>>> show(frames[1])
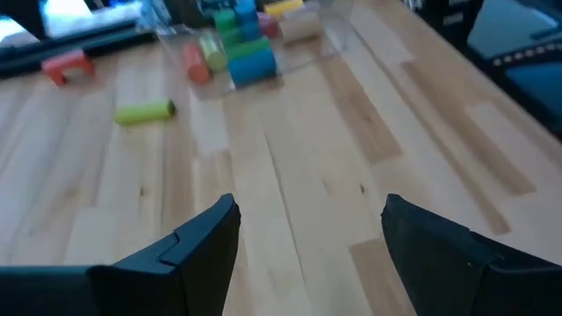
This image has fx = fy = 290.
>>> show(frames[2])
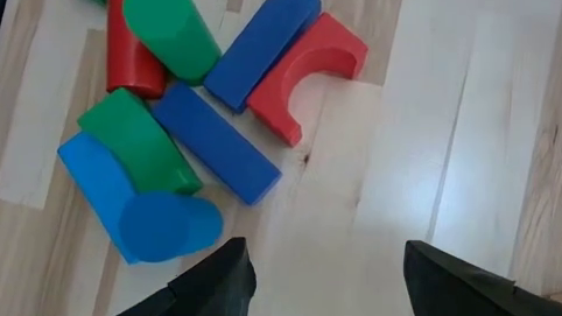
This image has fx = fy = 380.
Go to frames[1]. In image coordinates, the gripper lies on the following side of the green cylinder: right.
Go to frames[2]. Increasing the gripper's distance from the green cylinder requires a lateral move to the right.
